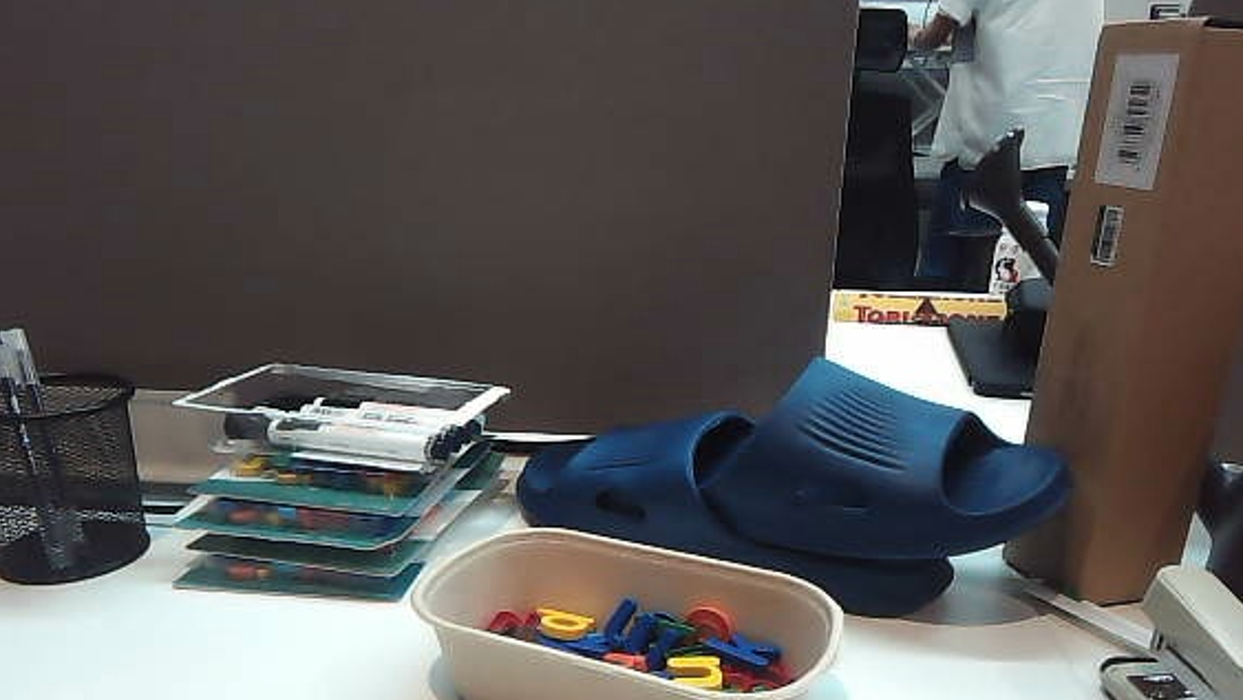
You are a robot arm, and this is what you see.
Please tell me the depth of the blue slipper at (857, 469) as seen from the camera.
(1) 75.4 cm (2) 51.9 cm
2
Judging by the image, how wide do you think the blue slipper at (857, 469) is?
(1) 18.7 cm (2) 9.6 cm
2
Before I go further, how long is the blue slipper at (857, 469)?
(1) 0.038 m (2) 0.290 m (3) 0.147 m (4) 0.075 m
3
